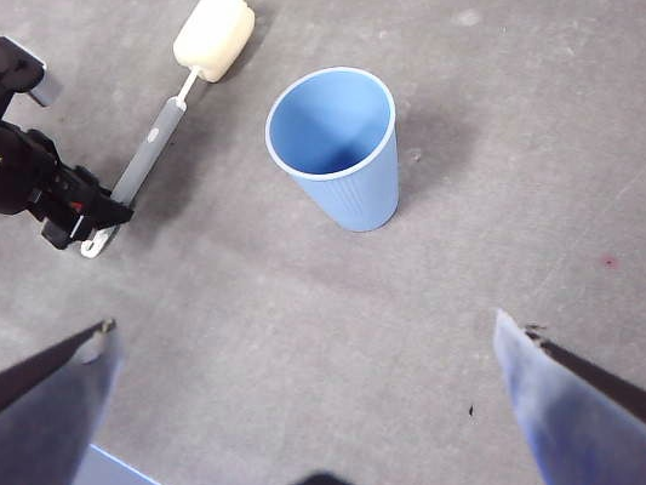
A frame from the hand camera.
Query: What's the distance to the brush at (153,146) from the camera position?
Result: approx. 19.7 inches
Query: Which of these two is further from the camera: pixel (46,125), the cup at (335,146)?
Result: pixel (46,125)
Query: What distance is there between pixel (107,389) and the cup at (335,146)?
Result: approx. 12.3 inches
Query: What is the distance between the camera and pixel (227,20)?
Result: approx. 19.3 inches
